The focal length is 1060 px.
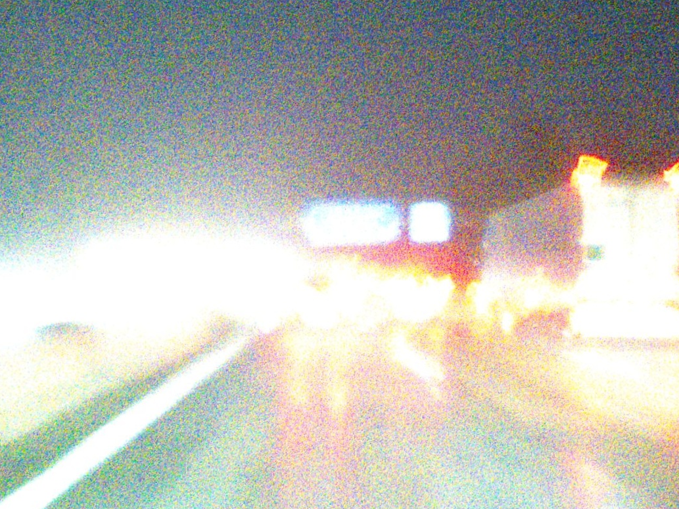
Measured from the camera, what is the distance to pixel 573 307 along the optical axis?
25.1 metres

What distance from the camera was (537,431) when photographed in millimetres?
11027

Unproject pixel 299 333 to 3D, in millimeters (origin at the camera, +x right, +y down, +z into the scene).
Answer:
(-1125, 2128, 29772)

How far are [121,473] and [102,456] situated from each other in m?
0.83

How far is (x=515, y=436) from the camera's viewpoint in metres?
10.8

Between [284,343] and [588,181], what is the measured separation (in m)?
9.48

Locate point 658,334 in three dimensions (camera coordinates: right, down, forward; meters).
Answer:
(7.54, 1.80, 24.92)

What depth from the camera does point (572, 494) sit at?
780 cm

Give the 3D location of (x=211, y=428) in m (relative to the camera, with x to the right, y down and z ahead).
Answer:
(-1.37, 1.78, 11.35)

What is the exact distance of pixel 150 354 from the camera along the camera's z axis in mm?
19024

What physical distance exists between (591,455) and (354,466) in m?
2.27

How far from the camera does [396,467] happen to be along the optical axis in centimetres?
888

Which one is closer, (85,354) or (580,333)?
(85,354)

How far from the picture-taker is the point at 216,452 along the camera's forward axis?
9.68 meters

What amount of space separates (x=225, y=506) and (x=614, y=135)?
64.8 ft

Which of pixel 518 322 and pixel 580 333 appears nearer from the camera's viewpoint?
pixel 580 333

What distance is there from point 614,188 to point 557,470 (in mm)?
17226

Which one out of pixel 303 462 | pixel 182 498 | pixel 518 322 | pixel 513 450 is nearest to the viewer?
pixel 182 498

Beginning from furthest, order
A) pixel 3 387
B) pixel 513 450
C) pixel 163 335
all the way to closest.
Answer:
pixel 163 335 → pixel 3 387 → pixel 513 450

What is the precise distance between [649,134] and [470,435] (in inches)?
637

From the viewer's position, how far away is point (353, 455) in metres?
9.33

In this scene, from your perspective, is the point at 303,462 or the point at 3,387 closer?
the point at 303,462

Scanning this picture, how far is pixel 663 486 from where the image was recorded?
26.6ft
